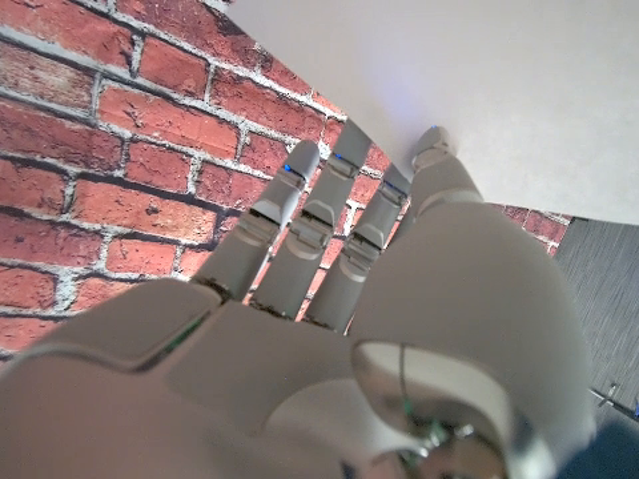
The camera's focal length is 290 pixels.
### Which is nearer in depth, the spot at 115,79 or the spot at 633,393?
spot at 115,79

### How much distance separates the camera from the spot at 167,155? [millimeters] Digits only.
475

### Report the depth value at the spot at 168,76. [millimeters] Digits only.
459

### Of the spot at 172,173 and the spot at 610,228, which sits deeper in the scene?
spot at 610,228

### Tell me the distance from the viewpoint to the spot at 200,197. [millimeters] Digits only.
498

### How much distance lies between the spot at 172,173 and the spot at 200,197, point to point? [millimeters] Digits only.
50

